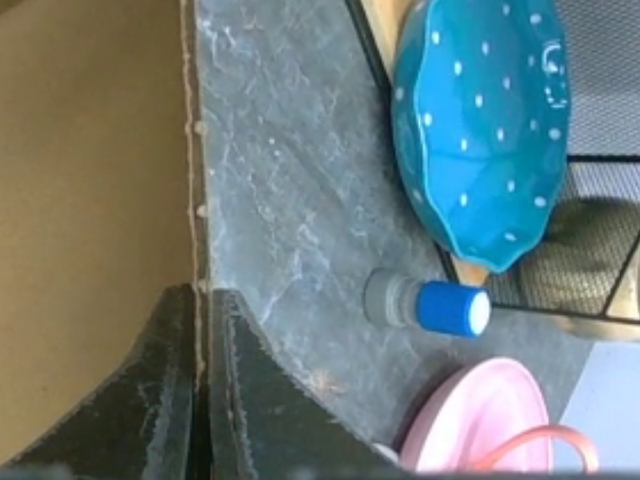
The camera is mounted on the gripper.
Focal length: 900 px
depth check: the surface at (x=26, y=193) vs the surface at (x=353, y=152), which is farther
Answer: surface at (x=353, y=152)
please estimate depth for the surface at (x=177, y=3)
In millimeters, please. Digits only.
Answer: 152
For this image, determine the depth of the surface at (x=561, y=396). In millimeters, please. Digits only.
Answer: 757
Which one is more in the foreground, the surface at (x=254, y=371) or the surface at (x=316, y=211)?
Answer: surface at (x=254, y=371)
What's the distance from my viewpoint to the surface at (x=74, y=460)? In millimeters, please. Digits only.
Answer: 78
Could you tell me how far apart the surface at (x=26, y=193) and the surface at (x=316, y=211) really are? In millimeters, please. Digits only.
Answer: 310
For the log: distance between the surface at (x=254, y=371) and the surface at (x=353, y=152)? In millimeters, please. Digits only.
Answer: 396
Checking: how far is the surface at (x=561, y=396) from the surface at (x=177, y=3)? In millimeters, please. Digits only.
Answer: 664
